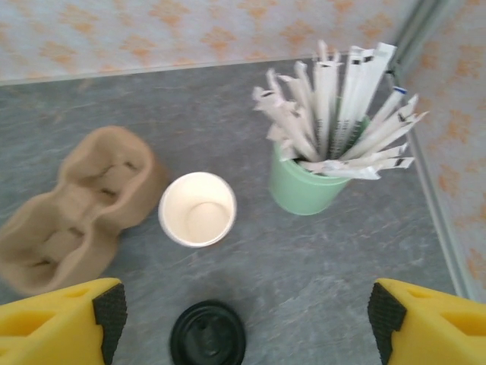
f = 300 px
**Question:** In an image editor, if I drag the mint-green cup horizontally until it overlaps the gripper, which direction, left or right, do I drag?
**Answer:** left

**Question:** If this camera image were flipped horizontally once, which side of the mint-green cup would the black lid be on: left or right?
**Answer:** right

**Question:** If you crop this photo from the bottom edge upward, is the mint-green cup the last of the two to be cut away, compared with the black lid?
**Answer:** yes

